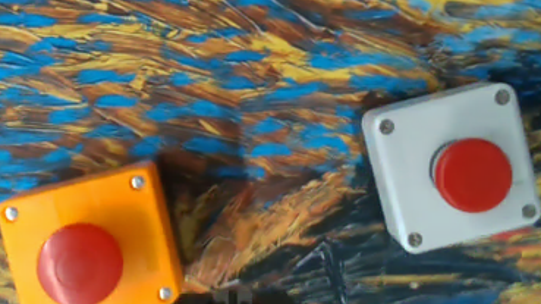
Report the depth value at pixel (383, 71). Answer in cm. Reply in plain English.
It's roughly 39.3 cm from the lens.
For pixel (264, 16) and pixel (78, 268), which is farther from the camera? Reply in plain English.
Farther: pixel (264, 16)
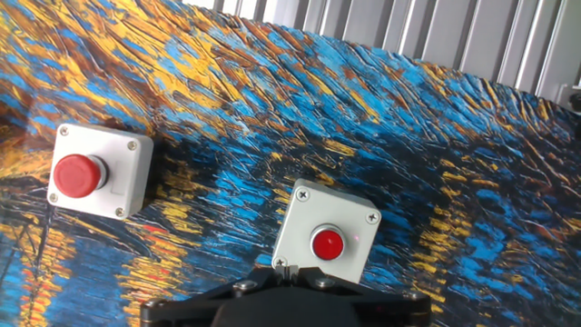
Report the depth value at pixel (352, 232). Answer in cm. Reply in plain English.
It's roughly 33.5 cm from the lens.
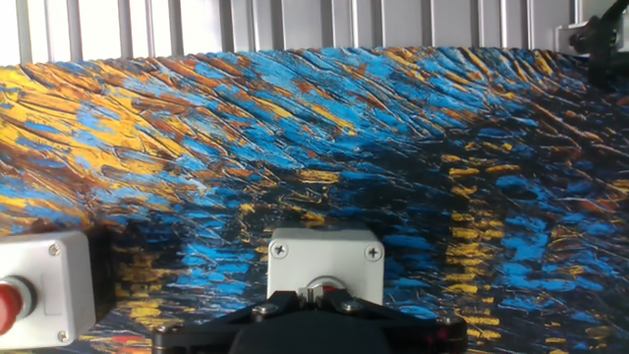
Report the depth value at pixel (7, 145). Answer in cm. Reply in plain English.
It's roughly 35.3 cm from the lens.
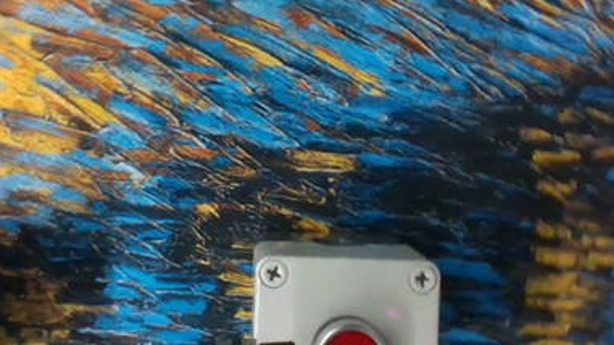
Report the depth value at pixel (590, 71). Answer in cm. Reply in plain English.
It's roughly 38.3 cm from the lens.
